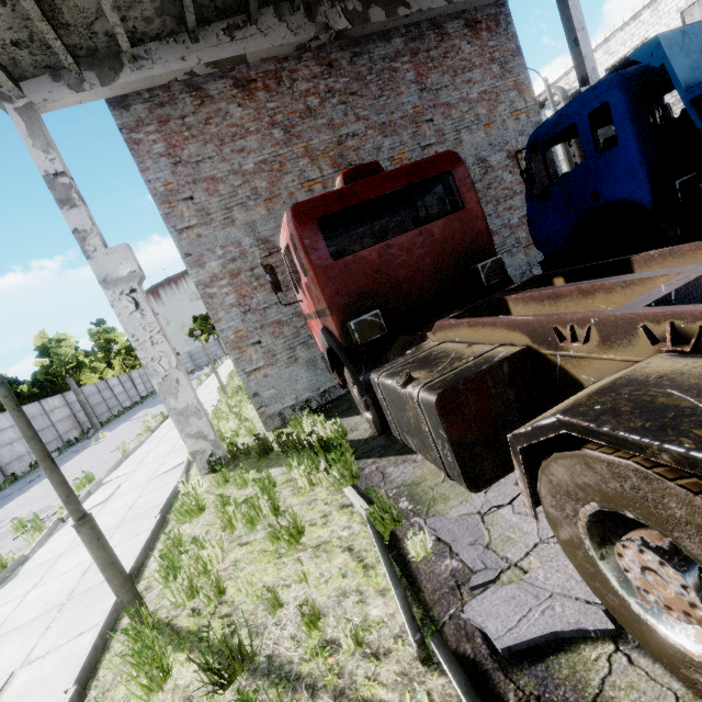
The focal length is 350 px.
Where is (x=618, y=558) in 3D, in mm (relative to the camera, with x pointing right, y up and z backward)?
(1301, -1013, -1710)

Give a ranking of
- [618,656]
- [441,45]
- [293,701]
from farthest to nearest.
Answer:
[441,45]
[293,701]
[618,656]

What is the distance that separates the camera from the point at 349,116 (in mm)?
8617

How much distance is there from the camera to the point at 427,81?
9.11 metres

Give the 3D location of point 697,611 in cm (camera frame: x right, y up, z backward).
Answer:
(139, -105, -141)

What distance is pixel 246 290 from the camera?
8.20m

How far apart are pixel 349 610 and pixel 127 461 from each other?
1190 cm

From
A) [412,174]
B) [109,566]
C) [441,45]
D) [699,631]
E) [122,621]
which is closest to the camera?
[699,631]

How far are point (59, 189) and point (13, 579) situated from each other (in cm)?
705

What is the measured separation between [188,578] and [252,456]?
139 inches

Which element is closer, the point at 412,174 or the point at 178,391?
the point at 412,174

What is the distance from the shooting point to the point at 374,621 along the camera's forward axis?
264 cm

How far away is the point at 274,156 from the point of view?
8203 mm

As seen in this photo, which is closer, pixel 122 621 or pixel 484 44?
pixel 122 621

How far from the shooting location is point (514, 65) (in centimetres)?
977

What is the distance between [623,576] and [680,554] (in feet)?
1.59

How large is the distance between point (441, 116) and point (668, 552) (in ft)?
34.6

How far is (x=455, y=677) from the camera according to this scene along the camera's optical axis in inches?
77.0

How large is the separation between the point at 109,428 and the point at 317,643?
29216 millimetres

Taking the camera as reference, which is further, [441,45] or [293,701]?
[441,45]

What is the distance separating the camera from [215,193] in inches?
312

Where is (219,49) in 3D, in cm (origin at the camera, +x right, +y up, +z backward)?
(-265, 609, -710)

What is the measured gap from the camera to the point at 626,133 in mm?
5070
